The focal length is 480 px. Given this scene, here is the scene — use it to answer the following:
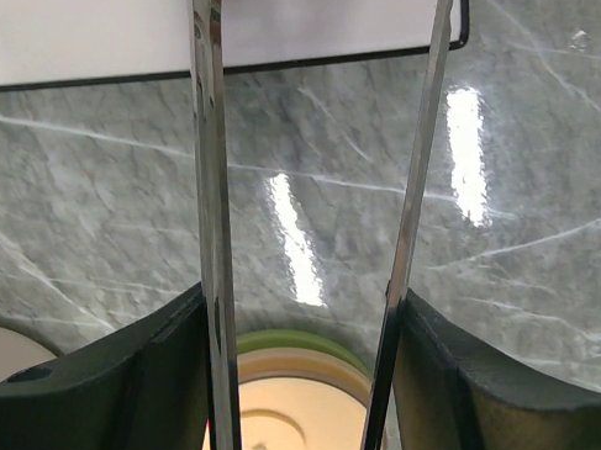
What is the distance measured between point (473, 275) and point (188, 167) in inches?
5.96

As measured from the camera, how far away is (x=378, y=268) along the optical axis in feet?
0.800

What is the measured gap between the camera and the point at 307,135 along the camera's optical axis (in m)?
0.219

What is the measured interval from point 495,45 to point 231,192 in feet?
0.440

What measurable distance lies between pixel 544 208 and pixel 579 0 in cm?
9.2

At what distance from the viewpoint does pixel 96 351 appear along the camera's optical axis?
0.090 m

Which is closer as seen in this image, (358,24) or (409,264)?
(358,24)

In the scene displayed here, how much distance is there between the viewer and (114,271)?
25.0 centimetres

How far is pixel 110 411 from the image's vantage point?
0.072 m

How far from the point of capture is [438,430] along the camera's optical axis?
0.080 m

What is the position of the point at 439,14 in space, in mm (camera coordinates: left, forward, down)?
(-51, 173, -77)

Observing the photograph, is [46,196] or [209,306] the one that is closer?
[209,306]

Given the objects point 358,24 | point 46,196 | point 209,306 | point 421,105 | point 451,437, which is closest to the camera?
point 451,437

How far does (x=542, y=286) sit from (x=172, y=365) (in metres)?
0.211

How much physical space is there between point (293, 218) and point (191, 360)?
129 millimetres

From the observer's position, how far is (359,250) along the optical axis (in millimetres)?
240

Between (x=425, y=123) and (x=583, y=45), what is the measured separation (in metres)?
0.074

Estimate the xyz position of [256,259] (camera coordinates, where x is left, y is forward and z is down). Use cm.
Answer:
(2.2, 24.4, 1.7)

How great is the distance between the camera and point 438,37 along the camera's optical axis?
17.5 centimetres

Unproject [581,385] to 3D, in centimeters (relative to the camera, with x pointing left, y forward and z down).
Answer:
(-16.3, 26.9, 9.3)

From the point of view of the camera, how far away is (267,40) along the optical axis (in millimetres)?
188

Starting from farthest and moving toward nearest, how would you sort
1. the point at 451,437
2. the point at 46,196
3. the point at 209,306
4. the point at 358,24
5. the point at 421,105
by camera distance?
the point at 46,196 → the point at 421,105 → the point at 358,24 → the point at 209,306 → the point at 451,437

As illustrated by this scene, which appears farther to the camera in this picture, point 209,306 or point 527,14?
point 527,14
